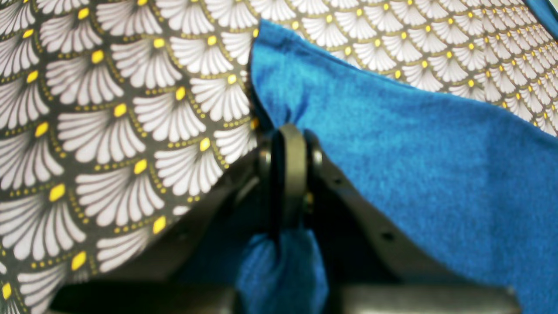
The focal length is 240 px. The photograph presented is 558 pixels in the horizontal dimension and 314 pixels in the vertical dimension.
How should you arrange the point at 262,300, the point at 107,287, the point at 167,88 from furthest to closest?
the point at 167,88 > the point at 262,300 > the point at 107,287

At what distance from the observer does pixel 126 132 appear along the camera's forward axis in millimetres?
106

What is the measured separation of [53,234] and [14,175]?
2.9 cm

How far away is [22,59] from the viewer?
103 millimetres

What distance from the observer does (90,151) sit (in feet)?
0.33

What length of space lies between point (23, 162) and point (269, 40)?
5.07 inches

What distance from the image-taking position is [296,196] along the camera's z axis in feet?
0.31

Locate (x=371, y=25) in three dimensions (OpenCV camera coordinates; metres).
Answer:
(0.064, -0.098, 0.172)

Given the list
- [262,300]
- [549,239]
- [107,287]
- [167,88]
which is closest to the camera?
[107,287]

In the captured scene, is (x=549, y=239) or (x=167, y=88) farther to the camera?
(x=549, y=239)

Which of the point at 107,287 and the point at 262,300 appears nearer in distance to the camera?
the point at 107,287

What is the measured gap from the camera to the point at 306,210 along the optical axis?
0.331 feet

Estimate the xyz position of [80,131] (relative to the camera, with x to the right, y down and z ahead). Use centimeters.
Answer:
(-8.7, -1.2, 10.1)

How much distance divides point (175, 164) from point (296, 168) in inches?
2.21

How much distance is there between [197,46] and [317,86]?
0.07 m

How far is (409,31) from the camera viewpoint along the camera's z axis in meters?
0.18

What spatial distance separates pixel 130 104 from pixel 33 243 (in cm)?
6.6

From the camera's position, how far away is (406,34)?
180 mm

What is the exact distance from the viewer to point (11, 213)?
0.285 feet

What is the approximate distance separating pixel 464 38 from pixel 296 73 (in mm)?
164

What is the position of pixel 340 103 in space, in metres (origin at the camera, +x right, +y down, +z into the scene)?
(0.034, -0.034, 0.143)

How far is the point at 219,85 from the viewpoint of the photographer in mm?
124

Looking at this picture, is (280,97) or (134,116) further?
(280,97)
